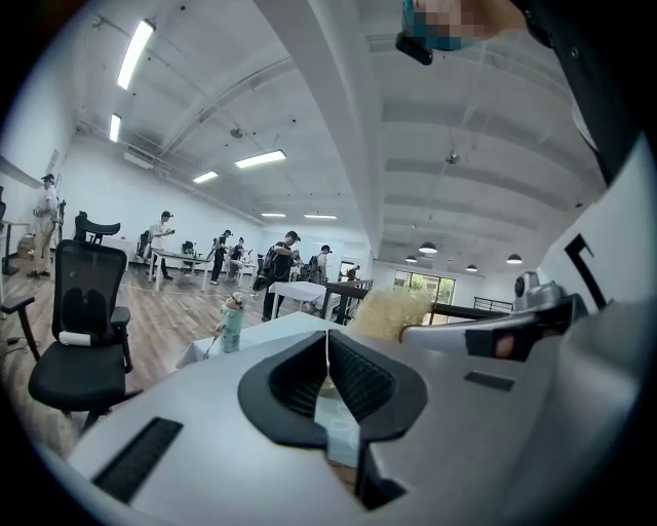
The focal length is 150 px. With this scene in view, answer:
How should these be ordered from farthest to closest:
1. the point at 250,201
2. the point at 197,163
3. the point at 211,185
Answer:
the point at 250,201
the point at 211,185
the point at 197,163

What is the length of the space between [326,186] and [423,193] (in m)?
2.631

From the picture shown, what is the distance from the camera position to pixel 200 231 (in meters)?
4.053

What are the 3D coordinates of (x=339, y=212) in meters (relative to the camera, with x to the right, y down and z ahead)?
(0.485, -1.641, 5.430)

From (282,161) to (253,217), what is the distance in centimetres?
294.1

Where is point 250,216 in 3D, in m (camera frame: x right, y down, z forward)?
(-2.871, -1.593, 5.513)

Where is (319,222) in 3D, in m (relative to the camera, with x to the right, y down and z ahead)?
(-0.229, -1.342, 5.787)

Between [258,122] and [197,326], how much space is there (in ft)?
11.503

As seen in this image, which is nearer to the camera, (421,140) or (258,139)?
(421,140)

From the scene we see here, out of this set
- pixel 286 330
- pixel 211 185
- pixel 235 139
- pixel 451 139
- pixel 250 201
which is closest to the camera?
pixel 286 330

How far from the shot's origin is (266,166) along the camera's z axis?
11.733 feet

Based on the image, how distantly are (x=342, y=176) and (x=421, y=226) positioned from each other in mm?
3328

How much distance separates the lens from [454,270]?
520.8 centimetres

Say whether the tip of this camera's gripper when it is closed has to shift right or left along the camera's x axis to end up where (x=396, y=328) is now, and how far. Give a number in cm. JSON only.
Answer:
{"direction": "right", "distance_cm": 5.9}

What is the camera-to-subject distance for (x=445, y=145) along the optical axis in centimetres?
198.6

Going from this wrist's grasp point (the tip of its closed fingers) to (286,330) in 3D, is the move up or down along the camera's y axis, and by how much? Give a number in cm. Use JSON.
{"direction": "down", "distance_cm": 33.3}

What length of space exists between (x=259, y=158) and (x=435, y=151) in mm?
3222

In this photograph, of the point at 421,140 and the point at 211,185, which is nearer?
the point at 421,140

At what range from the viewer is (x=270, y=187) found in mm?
4619

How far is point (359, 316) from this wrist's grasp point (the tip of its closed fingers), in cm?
4.7

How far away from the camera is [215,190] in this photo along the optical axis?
411.1cm

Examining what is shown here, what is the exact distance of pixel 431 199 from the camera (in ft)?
11.642

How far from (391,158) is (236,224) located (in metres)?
5.318

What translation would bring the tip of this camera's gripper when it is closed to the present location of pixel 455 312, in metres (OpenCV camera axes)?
(0.908, 0.338, 0.763)

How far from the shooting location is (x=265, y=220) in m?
5.803

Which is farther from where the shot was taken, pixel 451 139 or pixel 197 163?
pixel 197 163

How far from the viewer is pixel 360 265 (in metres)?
5.454
